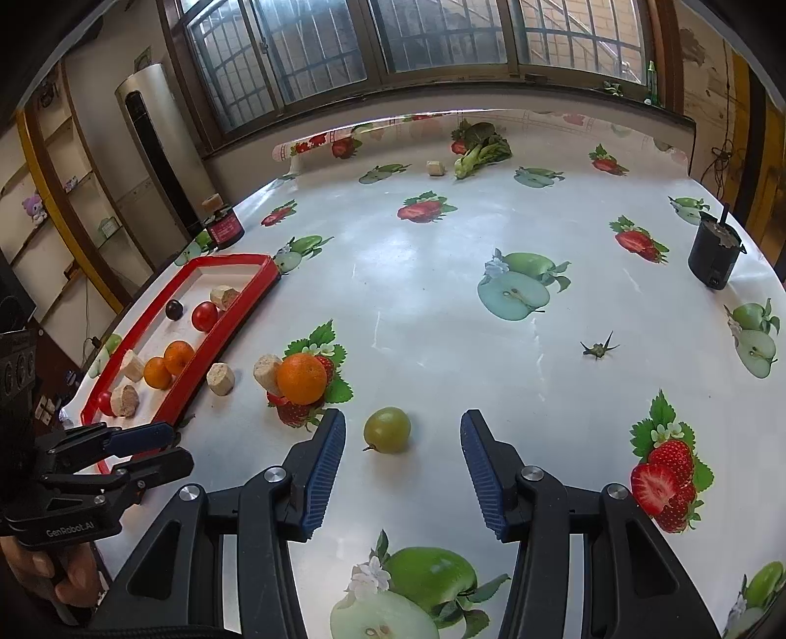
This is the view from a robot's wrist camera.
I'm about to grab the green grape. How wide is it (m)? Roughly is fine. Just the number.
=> 0.03
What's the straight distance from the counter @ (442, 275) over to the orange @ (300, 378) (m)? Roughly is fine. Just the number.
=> 0.15
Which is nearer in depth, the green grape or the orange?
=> green grape
